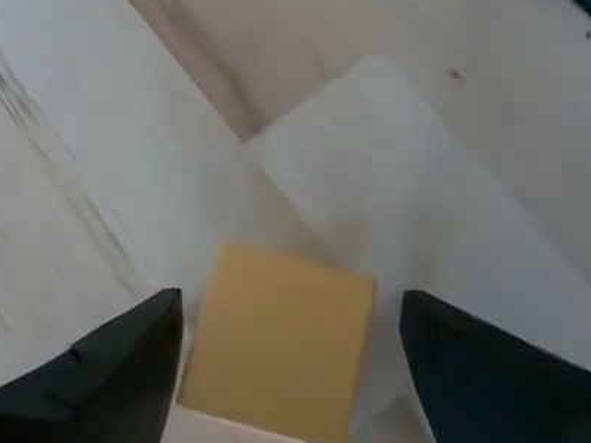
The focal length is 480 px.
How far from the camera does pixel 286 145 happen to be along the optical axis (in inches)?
4.78

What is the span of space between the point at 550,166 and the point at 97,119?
0.12m

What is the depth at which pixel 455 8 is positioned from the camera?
0.13 metres

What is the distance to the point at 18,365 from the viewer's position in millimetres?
106

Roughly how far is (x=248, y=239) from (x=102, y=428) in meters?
0.06

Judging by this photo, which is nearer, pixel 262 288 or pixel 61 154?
pixel 262 288

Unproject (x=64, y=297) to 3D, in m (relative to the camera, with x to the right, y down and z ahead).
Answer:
(-0.055, 0.018, 0.110)

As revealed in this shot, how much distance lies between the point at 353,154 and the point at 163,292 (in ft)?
0.19

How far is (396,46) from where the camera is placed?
0.13 metres

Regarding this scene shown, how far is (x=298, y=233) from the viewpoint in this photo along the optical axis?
11.6cm

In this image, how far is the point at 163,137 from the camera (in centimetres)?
12.1

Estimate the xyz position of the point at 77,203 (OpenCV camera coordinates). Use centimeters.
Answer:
(-5.4, -0.4, 11.6)

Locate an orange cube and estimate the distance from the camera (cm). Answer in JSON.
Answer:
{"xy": [276, 347], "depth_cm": 8.6}

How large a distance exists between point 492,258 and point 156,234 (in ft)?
0.26

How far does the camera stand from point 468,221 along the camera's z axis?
0.389 feet

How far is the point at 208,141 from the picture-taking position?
0.12 metres

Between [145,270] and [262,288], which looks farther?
[145,270]
